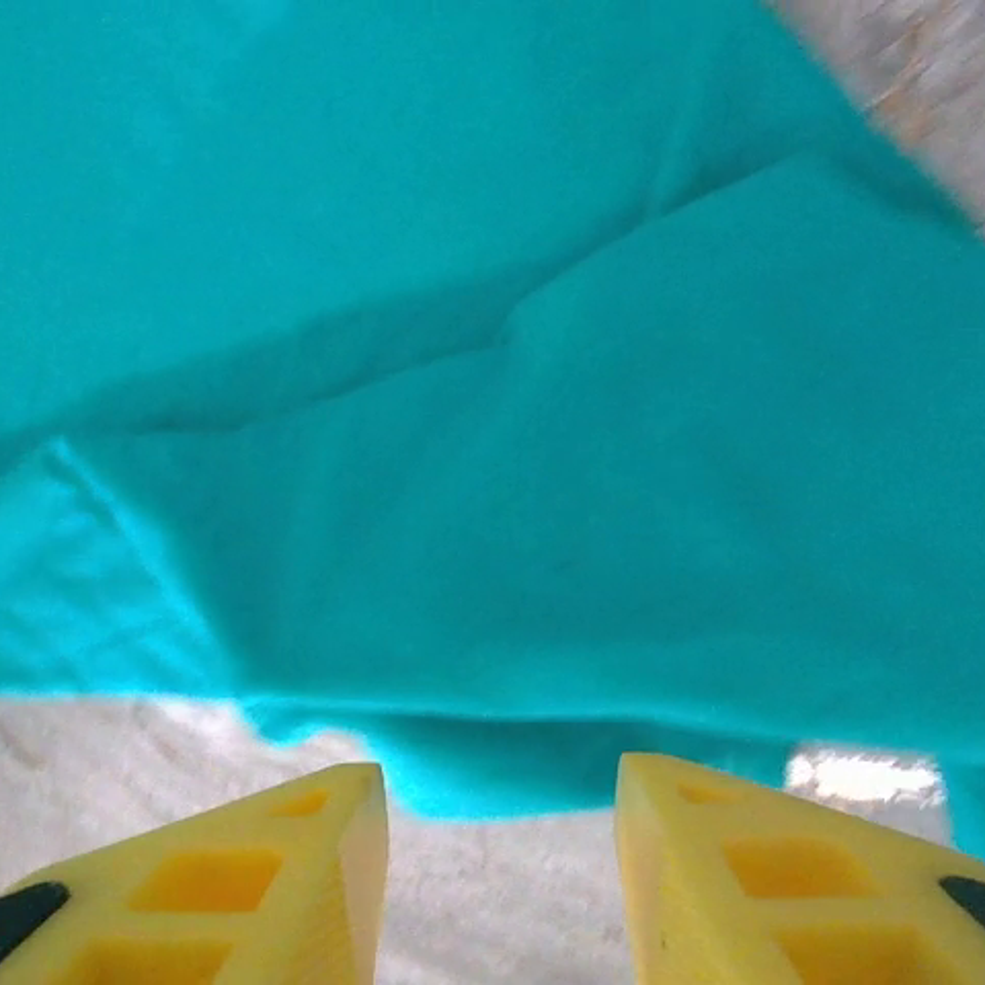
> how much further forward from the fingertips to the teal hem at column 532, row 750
3.5 in
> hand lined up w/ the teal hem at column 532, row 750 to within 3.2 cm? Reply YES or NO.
NO
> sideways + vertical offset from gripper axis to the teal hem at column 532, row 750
right 0.4 in and down 3.0 in
